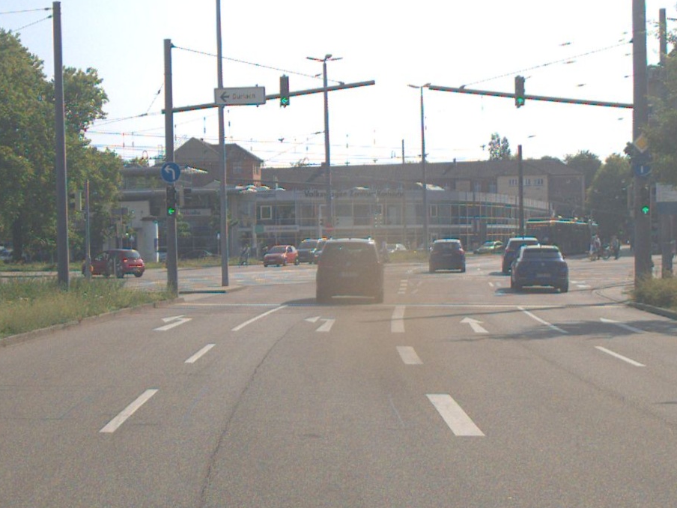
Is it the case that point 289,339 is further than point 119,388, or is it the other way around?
point 289,339

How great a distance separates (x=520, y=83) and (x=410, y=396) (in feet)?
79.5

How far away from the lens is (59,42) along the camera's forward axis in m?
29.2

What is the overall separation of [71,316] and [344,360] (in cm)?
711

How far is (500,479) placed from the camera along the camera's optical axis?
8221mm

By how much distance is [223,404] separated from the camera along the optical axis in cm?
1193

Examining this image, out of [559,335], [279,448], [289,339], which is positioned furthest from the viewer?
[559,335]

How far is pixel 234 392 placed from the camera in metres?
12.8

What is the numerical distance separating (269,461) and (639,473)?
2574 millimetres

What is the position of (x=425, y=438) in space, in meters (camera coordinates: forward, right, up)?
(9.90, 0.70, -1.42)

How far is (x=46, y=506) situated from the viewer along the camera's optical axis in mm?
7182

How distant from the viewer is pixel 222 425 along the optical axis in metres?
10.5

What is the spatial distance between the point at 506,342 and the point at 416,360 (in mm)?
3528

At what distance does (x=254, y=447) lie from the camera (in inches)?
368

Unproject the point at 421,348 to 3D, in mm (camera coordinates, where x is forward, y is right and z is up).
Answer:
(18507, 1243, -1374)

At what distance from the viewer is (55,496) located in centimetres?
750

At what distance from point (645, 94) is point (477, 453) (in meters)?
21.4

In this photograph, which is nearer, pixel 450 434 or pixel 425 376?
pixel 450 434

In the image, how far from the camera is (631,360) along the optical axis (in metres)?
17.1

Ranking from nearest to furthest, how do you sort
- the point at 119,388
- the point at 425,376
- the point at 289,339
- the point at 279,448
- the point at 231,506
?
the point at 231,506 → the point at 279,448 → the point at 119,388 → the point at 425,376 → the point at 289,339

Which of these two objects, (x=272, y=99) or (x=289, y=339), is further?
(x=272, y=99)

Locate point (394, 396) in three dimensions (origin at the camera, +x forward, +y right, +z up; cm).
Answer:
(1269, 57, -141)

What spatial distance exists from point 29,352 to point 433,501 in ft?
35.4
